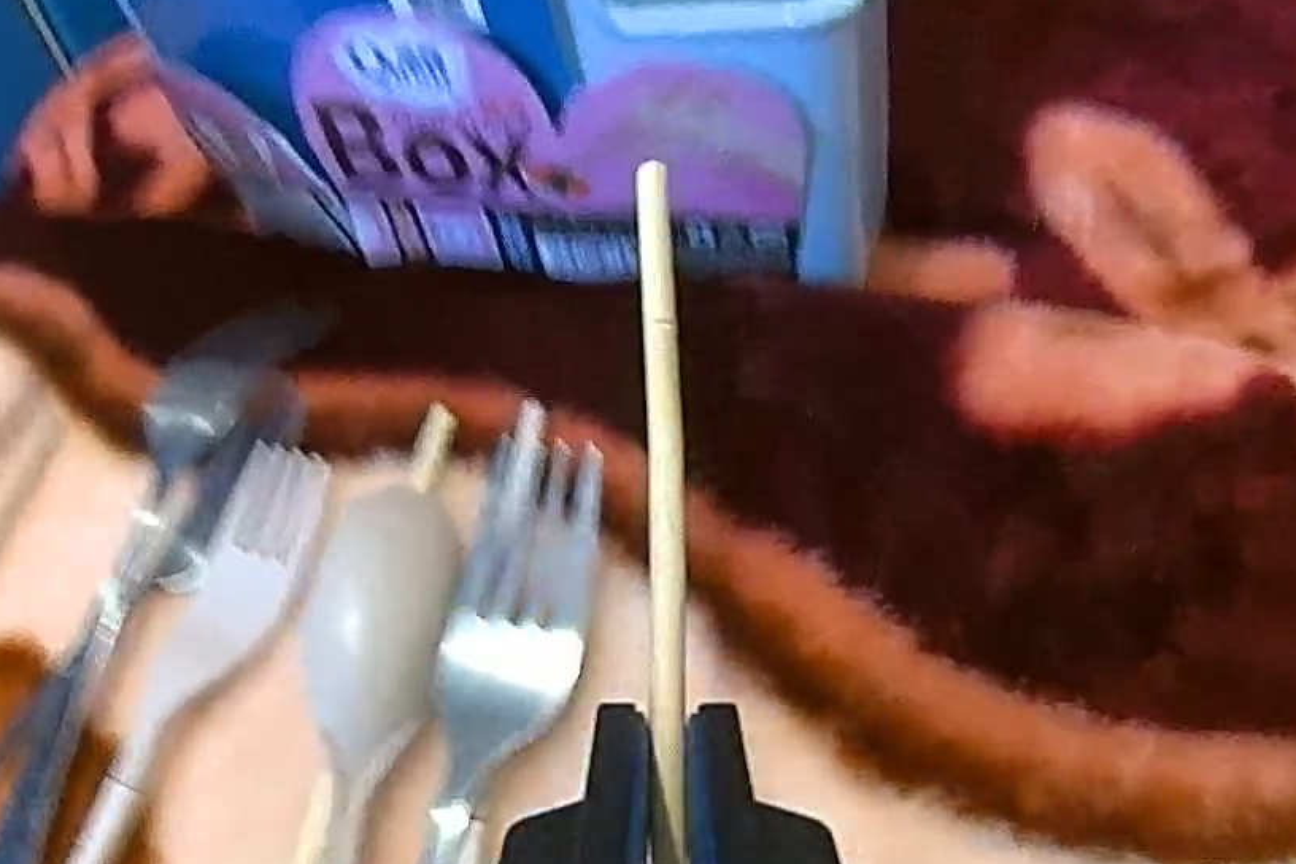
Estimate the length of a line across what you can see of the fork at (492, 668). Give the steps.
True span ~ 2.5 cm
Edge pixels: (437, 656), (575, 688)
Apparent span = sqrt((575 - 437)**2 + (688 - 656)**2) = 142 px
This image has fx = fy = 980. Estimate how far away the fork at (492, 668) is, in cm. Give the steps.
Depth = focal length * true span / apparent span = 980 * 2.5 / 142 = 17.3 cm
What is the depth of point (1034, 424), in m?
0.184
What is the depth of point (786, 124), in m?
0.184
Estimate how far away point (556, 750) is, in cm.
16.3
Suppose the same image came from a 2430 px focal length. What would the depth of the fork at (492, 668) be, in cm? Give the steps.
Depth = focal length * true span / apparent span = 2430 * 2.5 / 142 = 42.8 cm
